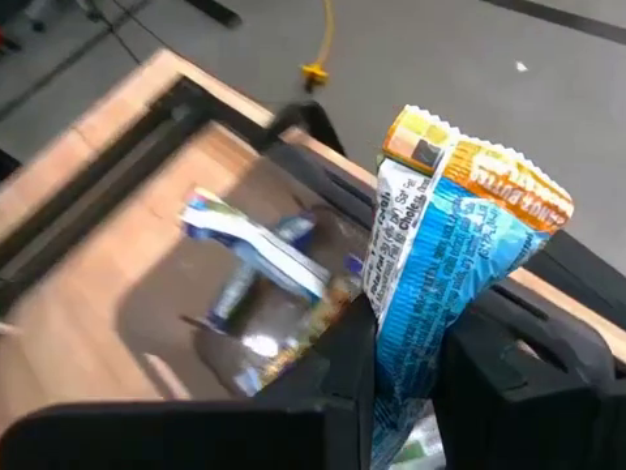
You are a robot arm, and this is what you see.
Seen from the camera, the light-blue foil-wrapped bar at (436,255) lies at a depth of 8.0 cm.
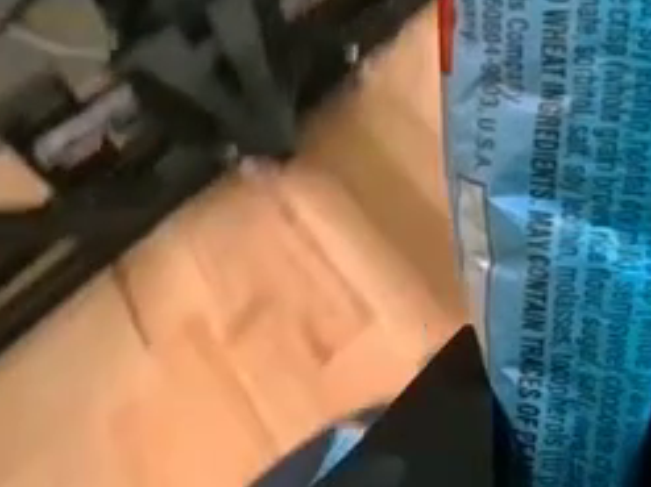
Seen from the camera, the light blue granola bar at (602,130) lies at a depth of 6.8 cm.
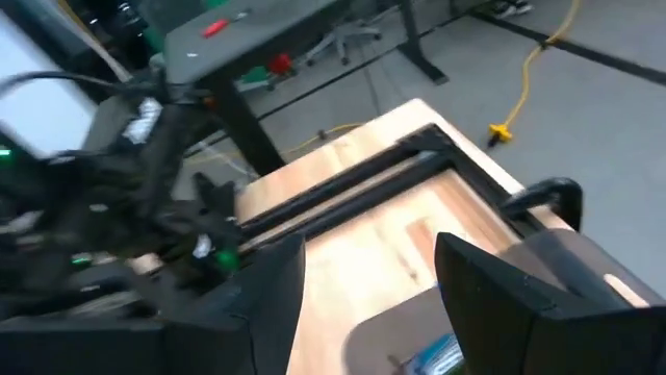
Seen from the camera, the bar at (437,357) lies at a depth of 26.9 cm.
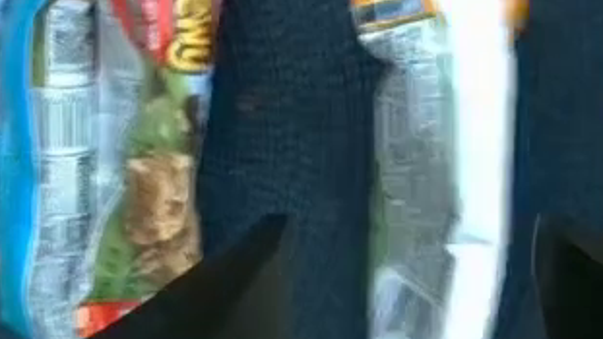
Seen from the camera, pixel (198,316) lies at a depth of 7.1 cm.
